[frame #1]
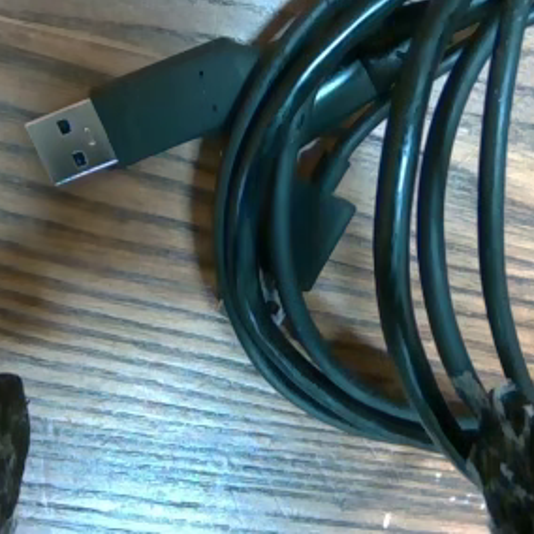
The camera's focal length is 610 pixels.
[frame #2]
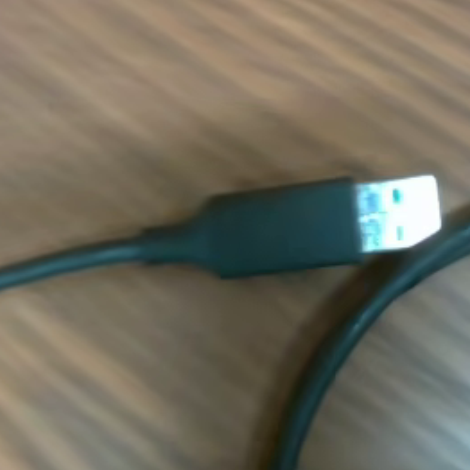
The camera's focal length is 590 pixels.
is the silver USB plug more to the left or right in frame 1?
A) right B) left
B
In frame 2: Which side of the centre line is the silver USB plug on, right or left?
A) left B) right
B
